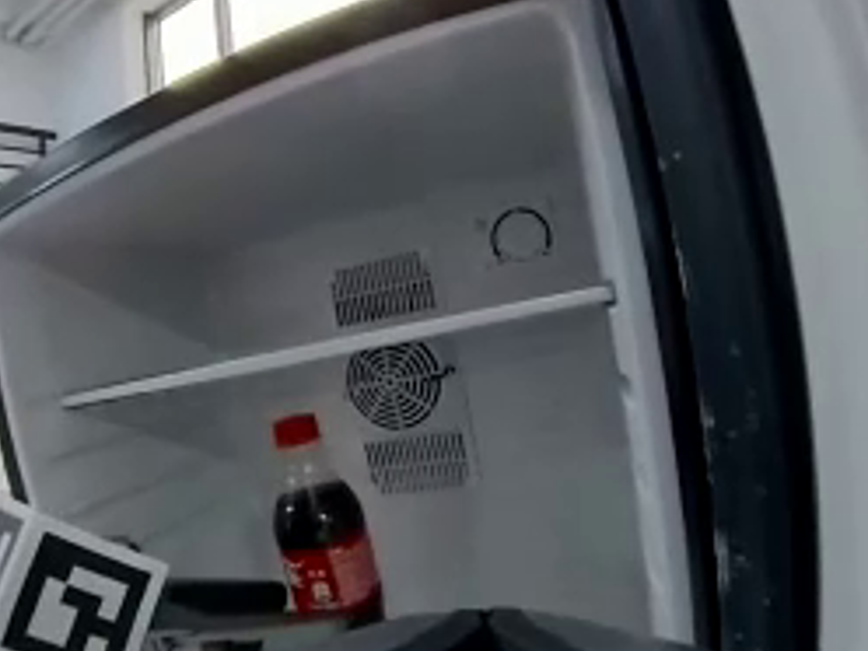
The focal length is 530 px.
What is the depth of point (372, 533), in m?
0.450
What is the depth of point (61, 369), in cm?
30.1
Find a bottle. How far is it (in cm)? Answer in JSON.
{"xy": [320, 512], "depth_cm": 31.7}
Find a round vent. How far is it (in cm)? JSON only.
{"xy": [390, 383], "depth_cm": 41.8}
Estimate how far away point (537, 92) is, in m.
0.242
